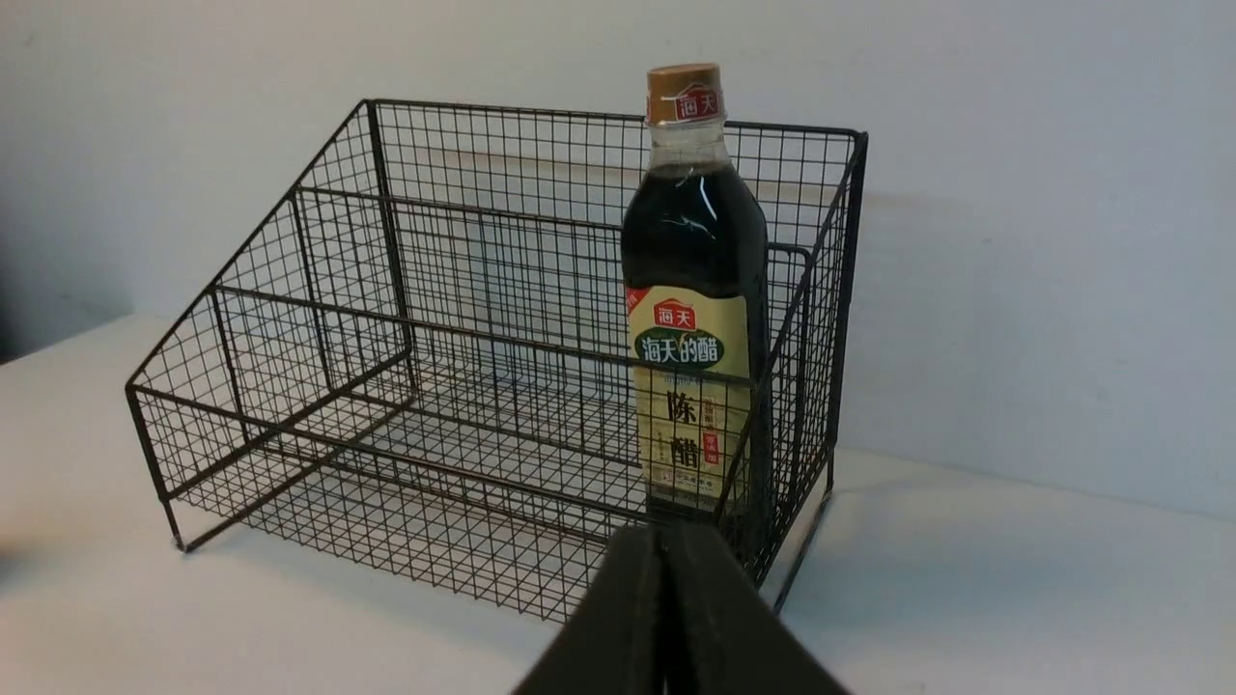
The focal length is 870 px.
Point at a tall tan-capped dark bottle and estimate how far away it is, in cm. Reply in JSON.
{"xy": [692, 223], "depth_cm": 40.0}
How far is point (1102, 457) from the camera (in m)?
0.584
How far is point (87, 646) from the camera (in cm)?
52.0
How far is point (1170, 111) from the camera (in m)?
0.487
